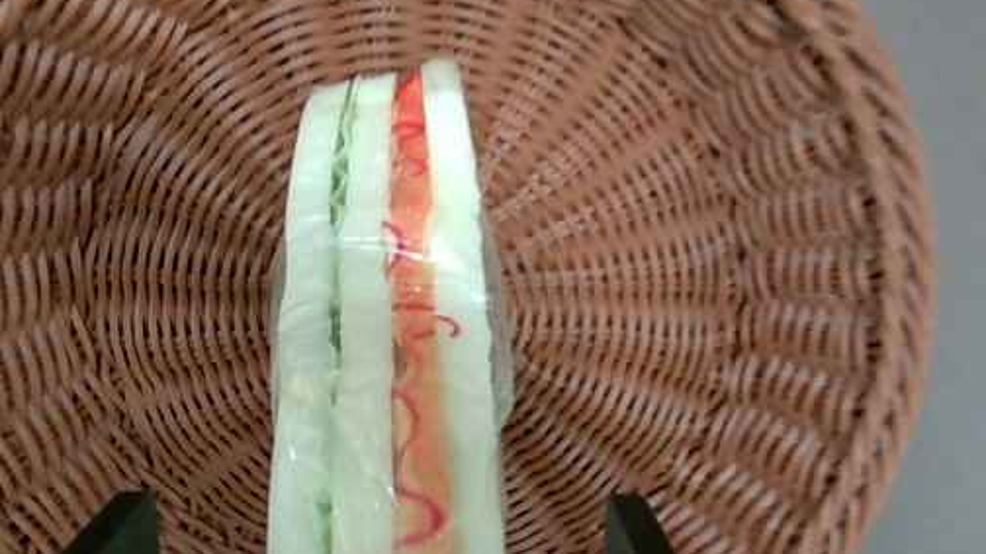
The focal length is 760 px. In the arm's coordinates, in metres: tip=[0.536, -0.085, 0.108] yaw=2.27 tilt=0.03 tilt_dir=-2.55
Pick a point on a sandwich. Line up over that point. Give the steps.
Sandwich: at (392, 372)
Going straight down, the gripper lands at: (387, 505)
Error right in the picture ≈ 0.002 m
Error up in the picture ≈ 0.029 m
Picture right, in the arm's axes = (cos(yaw), sin(yaw)) = (cos(2.27), sin(2.27)) = (-0.644, 0.765)
Picture up, in the arm's axes = (-sin(yaw), cos(yaw)) = (-0.765, -0.644)
Move = error right · picture right + error up · picture up = 0.002 · (-0.644, 0.765) + 0.029 · (-0.765, -0.644) = (-0.023, -0.017) m
New position = tip + move = (0.536, -0.085) + (-0.023, -0.017) = (0.513, -0.102) m
Length of the move = √((-0.023)² + (-0.017)²) = 0.029 m
Lined up already (within 0.02 m)? 0.029 ≥ 0.02, so no
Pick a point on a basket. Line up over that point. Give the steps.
Basket: at (732, 138)
Going straight down, the gripper lands at: (387, 505)
Error right in the picture ≈ 0.105 m
Error up in the picture ≈ 0.079 m
Picture right, in the arm's axes = (cos(yaw), sin(yaw)) = (cos(2.27), sin(2.27)) = (-0.644, 0.765)
Picture up, in the arm's axes = (-sin(yaw), cos(yaw)) = (-0.765, -0.644)
Move = error right · picture right + error up · picture up = 0.105 · (-0.644, 0.765) + 0.079 · (-0.765, -0.644) = (-0.128, 0.029) m
New position = tip + move = (0.536, -0.085) + (-0.128, 0.029) = (0.408, -0.056) m
Length of the move = √((-0.128)² + 0.029²) = 0.131 m
Lined up already (within 0.02 m)? 0.131 ≥ 0.02, so no
